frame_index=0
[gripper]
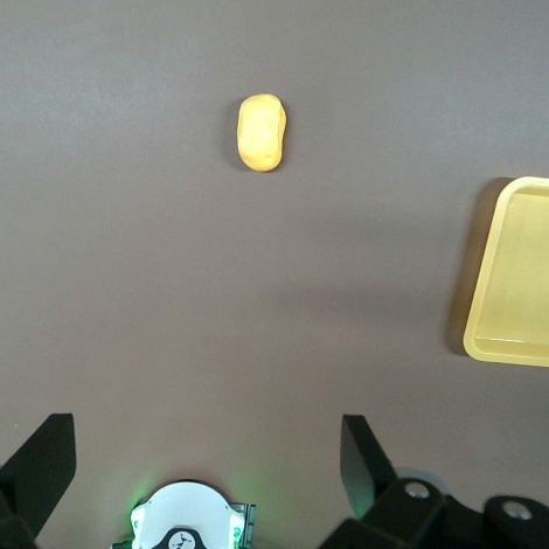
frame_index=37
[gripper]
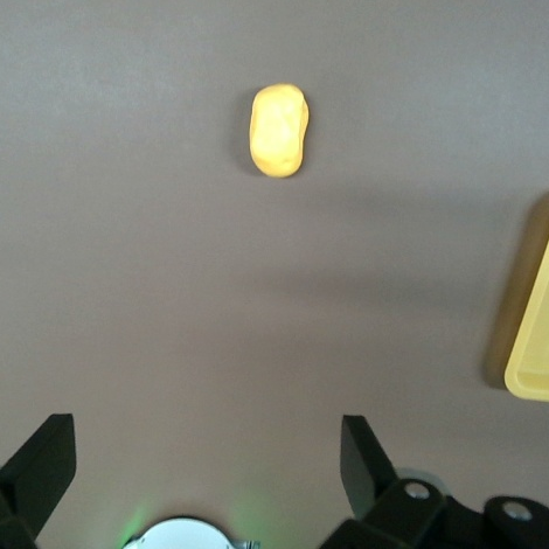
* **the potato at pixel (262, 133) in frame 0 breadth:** 2.3 inches.
